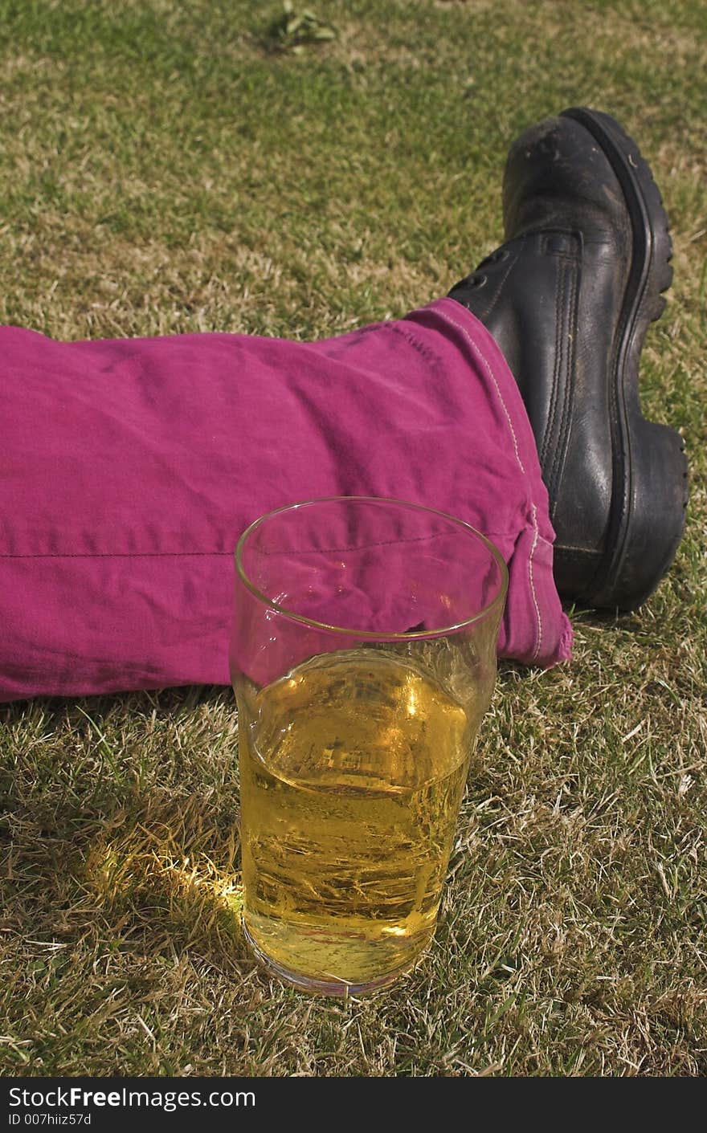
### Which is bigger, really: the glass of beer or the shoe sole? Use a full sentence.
The larger object between the glass of beer and the shoe sole turns out to be the shoe sole.

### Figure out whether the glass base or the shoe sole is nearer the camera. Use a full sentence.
Between the shoe sole and the glass base, the one more in the foreground is the glass base.

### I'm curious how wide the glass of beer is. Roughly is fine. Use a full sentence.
The true width of the glass of beer is 8 centimeters.

